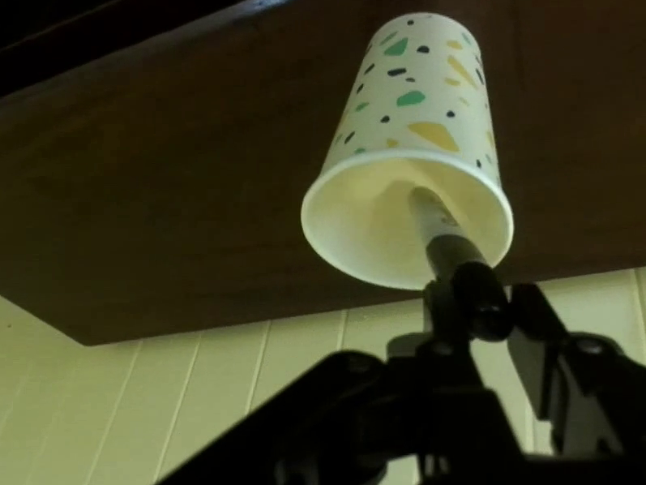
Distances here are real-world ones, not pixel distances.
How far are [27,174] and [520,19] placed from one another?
1.178ft

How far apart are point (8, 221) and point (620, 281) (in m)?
0.492

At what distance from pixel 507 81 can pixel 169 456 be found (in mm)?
449

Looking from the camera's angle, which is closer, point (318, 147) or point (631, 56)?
point (631, 56)

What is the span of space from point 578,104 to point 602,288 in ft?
0.618

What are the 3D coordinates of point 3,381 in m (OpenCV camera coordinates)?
(-0.384, 0.169, 0.759)

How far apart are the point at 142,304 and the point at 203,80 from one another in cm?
31.0

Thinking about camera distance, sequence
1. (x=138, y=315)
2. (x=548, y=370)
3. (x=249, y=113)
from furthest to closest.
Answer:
(x=138, y=315) → (x=249, y=113) → (x=548, y=370)

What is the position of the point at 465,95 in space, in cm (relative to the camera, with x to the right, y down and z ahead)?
(6.0, -6.2, 24.6)

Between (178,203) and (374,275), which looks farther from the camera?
(178,203)

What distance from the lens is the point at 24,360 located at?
76.0 centimetres

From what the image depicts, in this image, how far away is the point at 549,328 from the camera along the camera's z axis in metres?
0.135

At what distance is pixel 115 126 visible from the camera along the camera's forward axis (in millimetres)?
397

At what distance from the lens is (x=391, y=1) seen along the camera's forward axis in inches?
11.30

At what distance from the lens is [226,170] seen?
1.356 feet

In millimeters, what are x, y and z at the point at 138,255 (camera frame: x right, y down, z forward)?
(-156, 12, 523)

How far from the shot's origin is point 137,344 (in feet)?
2.221

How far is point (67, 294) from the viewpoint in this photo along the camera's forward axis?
1.982 feet

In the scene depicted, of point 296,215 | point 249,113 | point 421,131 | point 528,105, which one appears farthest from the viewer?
point 296,215

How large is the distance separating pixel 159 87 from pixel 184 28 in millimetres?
45

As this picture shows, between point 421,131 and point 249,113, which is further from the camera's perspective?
point 249,113

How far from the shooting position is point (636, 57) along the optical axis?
0.286 metres

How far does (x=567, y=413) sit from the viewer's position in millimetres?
119
